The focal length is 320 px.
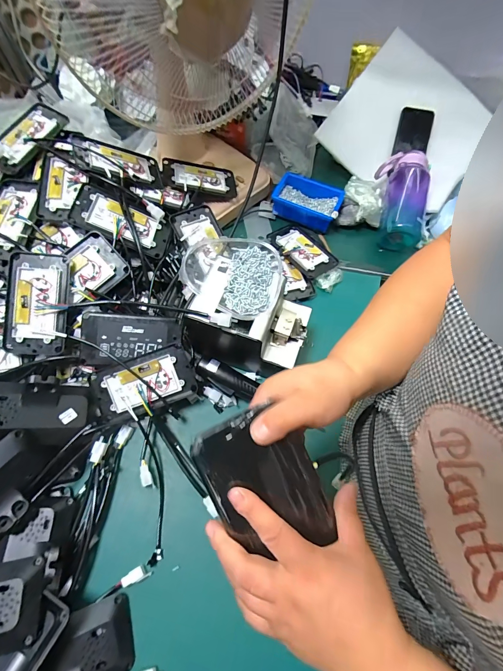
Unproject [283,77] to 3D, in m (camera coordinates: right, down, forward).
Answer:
(0.082, -0.659, 0.812)

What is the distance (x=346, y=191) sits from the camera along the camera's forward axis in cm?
74.0

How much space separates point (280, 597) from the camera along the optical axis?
9.42 inches

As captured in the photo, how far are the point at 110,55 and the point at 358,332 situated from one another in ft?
2.869

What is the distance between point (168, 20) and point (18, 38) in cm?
75.6

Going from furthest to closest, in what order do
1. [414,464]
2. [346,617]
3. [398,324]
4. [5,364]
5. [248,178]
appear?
[248,178] → [5,364] → [398,324] → [414,464] → [346,617]

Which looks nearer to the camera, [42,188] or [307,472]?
[307,472]

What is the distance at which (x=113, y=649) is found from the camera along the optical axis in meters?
0.401

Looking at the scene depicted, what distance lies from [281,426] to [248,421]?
0.027 meters

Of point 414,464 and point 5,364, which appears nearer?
point 414,464

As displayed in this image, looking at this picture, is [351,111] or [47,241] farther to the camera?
[351,111]

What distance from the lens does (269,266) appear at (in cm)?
50.4

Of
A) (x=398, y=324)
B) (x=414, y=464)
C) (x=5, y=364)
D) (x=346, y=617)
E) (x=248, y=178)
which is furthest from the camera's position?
(x=248, y=178)

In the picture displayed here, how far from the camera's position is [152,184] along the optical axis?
0.635 meters

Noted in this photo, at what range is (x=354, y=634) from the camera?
0.223 meters

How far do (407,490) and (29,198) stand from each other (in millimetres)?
682

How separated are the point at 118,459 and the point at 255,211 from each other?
0.594 meters

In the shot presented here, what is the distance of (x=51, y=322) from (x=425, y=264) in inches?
20.55

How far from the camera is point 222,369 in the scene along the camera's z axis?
1.780 ft

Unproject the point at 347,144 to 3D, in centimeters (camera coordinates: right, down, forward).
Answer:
(27.5, -54.6, 91.1)

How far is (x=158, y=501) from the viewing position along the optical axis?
1.609 feet

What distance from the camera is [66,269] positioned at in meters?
0.506

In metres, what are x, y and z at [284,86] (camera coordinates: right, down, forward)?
(0.084, -0.630, 0.807)
